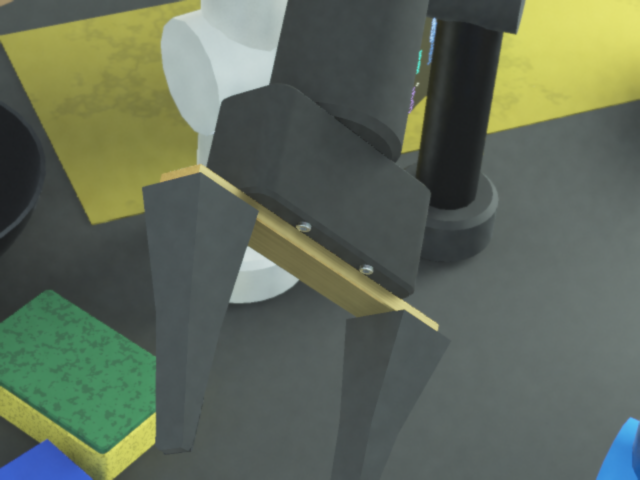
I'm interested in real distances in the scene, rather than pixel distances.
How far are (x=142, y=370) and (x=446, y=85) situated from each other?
246 mm

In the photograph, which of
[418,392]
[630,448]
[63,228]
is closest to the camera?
[418,392]

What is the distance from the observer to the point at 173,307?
58.4 cm

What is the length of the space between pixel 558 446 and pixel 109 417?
25.9cm

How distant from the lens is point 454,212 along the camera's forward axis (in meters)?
1.151

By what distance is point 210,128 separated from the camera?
1036 mm

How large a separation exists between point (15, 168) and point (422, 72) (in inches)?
11.52

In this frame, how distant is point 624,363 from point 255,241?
1.760 feet

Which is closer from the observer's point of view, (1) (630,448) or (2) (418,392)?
(2) (418,392)

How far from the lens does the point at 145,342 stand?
1.098m

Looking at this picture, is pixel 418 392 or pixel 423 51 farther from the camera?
pixel 423 51

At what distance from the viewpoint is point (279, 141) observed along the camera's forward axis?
2.007 feet

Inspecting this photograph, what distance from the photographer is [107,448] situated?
3.264 ft

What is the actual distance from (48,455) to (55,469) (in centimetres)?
1.1

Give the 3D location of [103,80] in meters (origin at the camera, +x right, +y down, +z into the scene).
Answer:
(-0.150, -0.111, 1.278)

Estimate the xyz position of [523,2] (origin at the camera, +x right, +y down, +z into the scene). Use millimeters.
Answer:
(117, -137, 1058)

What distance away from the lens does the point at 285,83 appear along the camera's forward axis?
0.647m

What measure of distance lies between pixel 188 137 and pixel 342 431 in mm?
617

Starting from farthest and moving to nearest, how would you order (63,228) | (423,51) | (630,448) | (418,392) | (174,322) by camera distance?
1. (423,51)
2. (63,228)
3. (630,448)
4. (418,392)
5. (174,322)

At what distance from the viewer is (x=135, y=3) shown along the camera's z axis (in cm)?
135.0

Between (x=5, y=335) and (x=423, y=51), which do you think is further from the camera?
(x=423, y=51)

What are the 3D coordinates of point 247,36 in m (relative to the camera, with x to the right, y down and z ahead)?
(-0.040, -0.112, 1.012)

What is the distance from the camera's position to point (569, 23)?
1.368 meters
